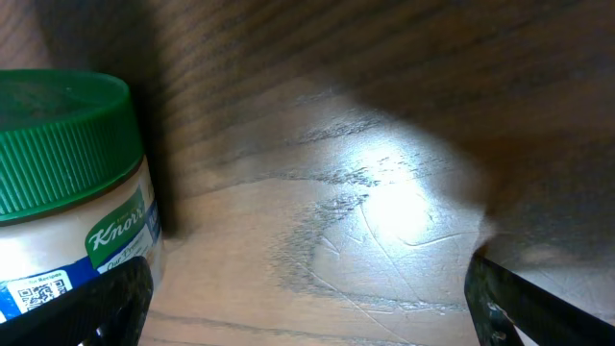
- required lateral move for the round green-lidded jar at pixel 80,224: Left.
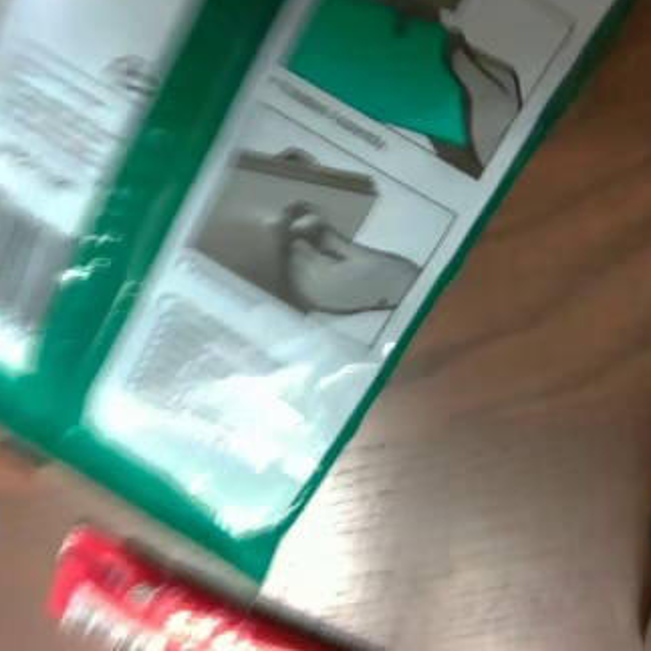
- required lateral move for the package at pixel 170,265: Left.
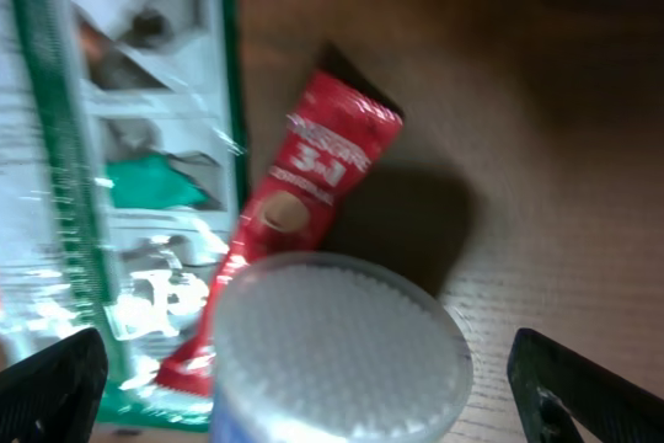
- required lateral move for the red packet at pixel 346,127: Right.
